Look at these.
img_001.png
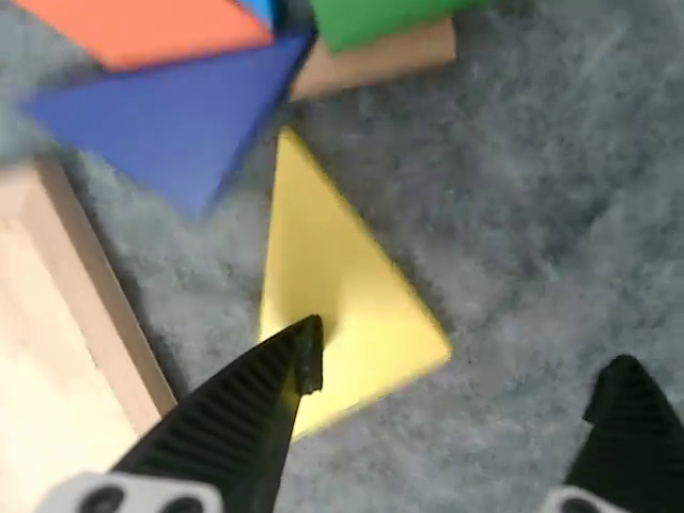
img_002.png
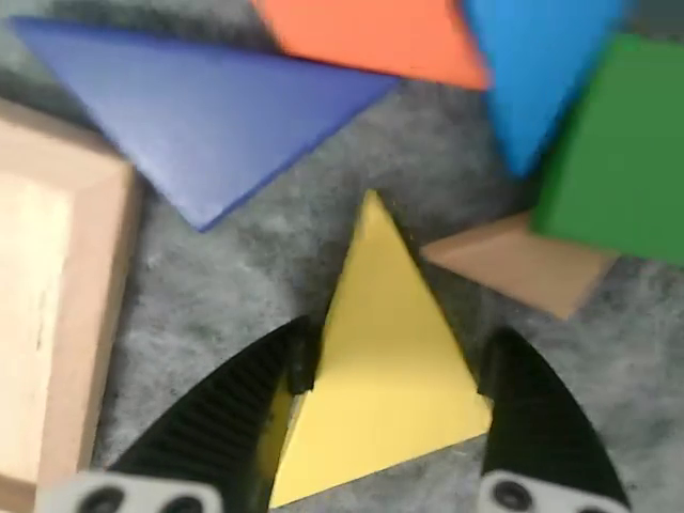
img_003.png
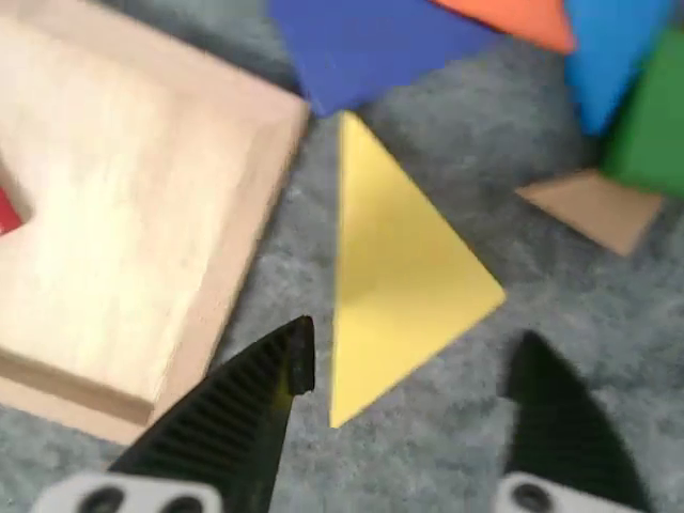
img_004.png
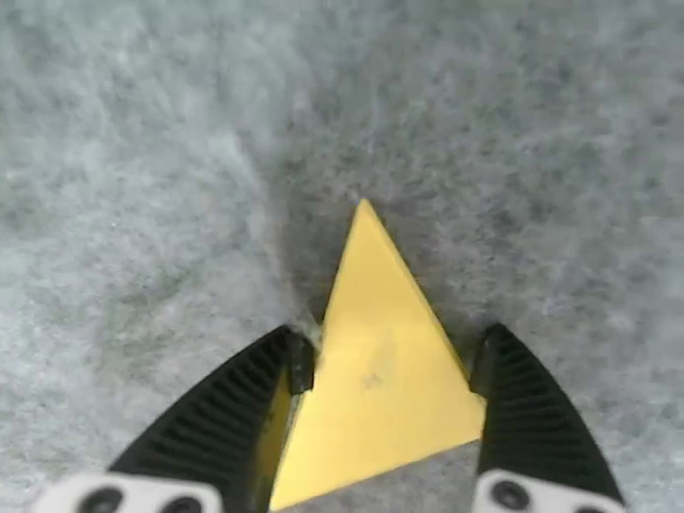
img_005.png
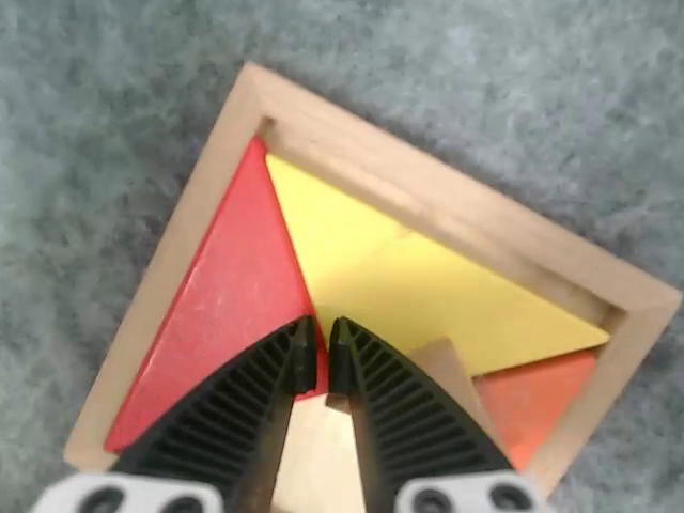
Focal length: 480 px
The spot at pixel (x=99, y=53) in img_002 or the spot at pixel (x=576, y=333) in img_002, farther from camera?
the spot at pixel (x=576, y=333) in img_002
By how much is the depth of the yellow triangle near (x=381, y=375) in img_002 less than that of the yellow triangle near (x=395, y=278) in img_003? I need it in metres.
0.026 m
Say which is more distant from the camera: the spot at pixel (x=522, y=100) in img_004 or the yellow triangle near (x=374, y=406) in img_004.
the yellow triangle near (x=374, y=406) in img_004
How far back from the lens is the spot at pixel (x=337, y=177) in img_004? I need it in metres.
approximately 0.105 m
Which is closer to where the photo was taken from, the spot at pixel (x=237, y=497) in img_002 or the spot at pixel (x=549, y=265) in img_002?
the spot at pixel (x=237, y=497) in img_002
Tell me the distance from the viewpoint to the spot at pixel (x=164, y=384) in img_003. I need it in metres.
approximately 0.147 m
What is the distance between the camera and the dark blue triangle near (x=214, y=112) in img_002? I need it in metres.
approximately 0.087 m
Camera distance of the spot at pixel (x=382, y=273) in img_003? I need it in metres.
approximately 0.139 m
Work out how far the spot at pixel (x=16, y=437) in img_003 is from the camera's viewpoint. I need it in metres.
approximately 0.165 m
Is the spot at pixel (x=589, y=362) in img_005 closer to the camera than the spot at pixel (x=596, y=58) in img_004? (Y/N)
N
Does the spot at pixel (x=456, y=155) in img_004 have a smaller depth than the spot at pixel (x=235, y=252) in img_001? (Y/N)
Y
